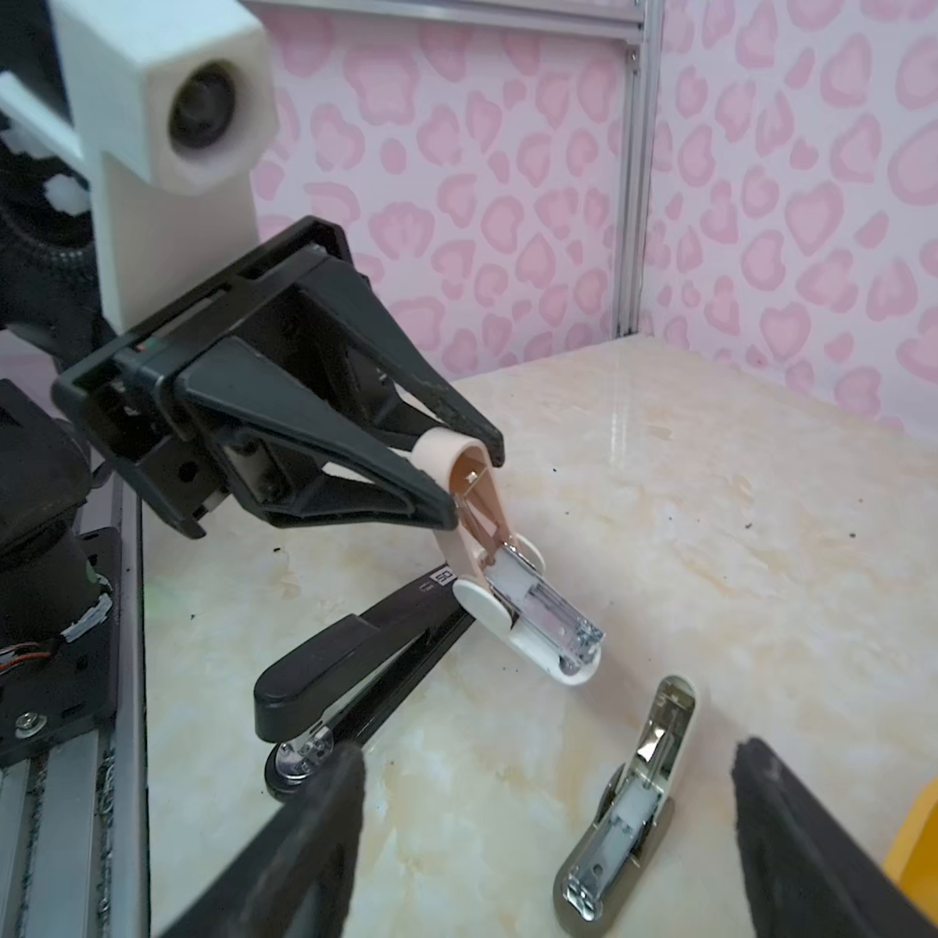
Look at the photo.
Q: Along the gripper's pointing direction, would the small white plastic stapler at pixel (534, 618) lie beyond a 22cm advance? (yes/no)
A: no
